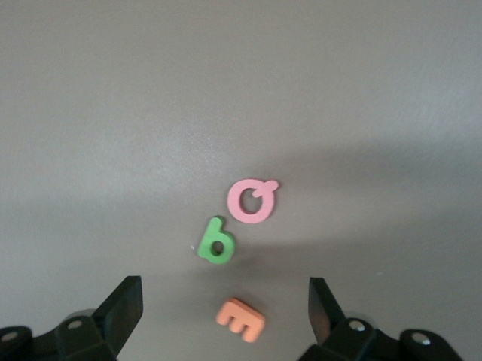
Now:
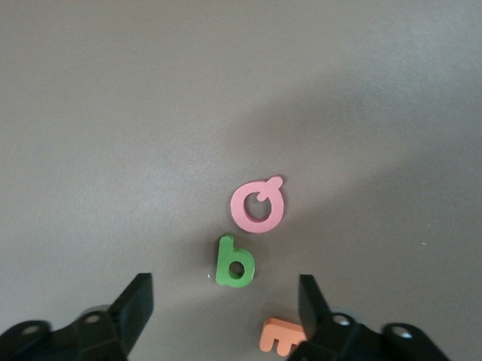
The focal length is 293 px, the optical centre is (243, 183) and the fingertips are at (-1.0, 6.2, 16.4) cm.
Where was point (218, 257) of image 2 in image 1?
[205, 233]
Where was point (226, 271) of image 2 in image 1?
[208, 247]
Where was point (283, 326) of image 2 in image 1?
[242, 308]
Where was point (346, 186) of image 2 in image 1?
[330, 206]
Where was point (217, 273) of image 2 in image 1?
[200, 246]
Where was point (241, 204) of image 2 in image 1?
[237, 195]
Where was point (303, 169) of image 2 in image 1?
[298, 181]
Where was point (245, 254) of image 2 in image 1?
[229, 237]
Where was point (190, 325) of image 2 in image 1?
[163, 284]
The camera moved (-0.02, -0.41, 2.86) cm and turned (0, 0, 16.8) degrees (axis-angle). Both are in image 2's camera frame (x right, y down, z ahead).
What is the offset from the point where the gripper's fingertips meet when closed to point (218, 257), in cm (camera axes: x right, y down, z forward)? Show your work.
In image 1: (205, 233)
Lens distortion: small
Without the rotation = (205, 233) rotated by (0, 0, -16.8) degrees = (221, 242)
Parallax in y = 242 - 257 = -15 px
Pixels from centre = 242 - 183 = 59 px
Depth = (focal length * move down - pixels from centre * move ahead) / parallax = (293 * (-0.41) - 59 * 2.86) / (-15) = (-120.13 - 168.74) / (-15) = -288.87 / (-15) = 19.3 cm
Right of the camera = (x - centre x) * depth / focal length = (218 - 243) * 19.3 / 293 = -1.6 cm
Down from the camera = (y - centre y) * depth / focal length = (257 - 183) * 19.3 / 293 = 4.9 cm
From the fingertips = (right, down, depth) - fingertips = (-1.6, 4.9, 19.3) - (-1.0, 6.2, 16.4) = (-0.6, -1.3, 2.9) cm
Between the fingers? no
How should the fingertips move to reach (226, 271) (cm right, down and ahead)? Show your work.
In image 1: (208, 247)
Lens distortion: small
Without the rotation = (208, 247) rotated by (0, 0, -16.8) degrees = (228, 254)
Parallax in y = 254 - 271 = -17 px
Pixels from centre = 254 - 183 = 71 px
Depth = (focal length * move down - pixels from centre * move ahead) / parallax = (293 * (-0.41) - 71 * 2.86) / (-17) = (-120.13 - 203.06) / (-17) = -323.19 / (-17) = 19.0 cm
Right of the camera = (x - centre x) * depth / focal length = (226 - 243) * 19.0 / 293 = -1.1 cm
Down from the camera = (y - centre y) * depth / focal length = (271 - 183) * 19.0 / 293 = 5.7 cm
From the fingertips = (right, down, depth) - fingertips = (-1.1, 5.7, 19.0) - (-1.0, 6.2, 16.4) = (-0.1, -0.5, 2.6) cm
Between the fingers? no
